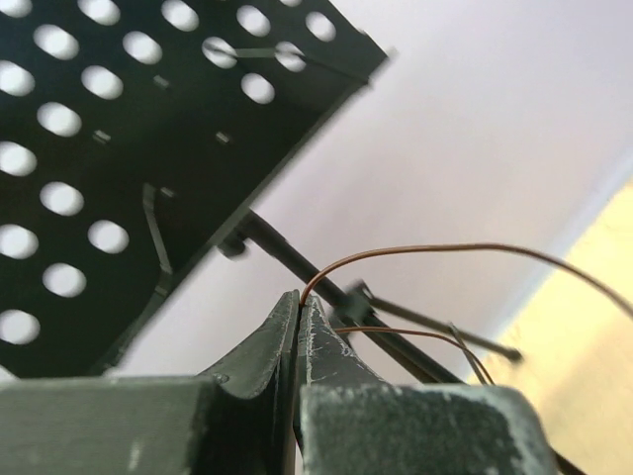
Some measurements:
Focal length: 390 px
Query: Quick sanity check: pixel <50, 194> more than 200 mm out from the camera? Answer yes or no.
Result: yes
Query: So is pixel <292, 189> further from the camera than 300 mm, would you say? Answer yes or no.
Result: yes
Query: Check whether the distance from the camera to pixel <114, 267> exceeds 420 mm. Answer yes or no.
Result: no
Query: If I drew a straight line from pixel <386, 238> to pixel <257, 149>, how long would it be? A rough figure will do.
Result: roughly 335 mm
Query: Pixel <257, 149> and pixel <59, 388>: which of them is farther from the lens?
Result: pixel <257, 149>
